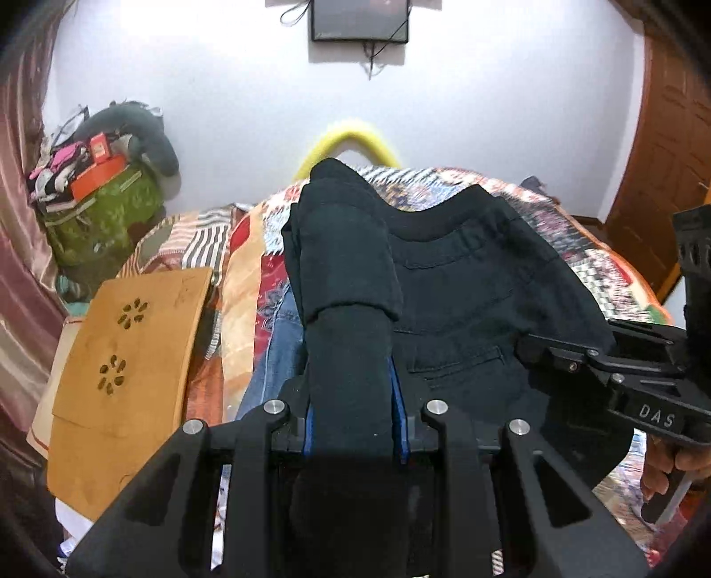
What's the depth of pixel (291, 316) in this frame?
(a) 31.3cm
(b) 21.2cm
(a)
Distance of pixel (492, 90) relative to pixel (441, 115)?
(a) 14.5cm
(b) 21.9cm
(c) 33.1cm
(c)
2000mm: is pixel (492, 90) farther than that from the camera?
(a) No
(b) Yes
(a)
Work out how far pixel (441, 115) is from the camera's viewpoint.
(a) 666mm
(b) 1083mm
(b)
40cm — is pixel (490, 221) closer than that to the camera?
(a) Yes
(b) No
(a)
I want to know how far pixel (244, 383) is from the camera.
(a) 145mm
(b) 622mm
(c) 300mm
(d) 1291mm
(c)
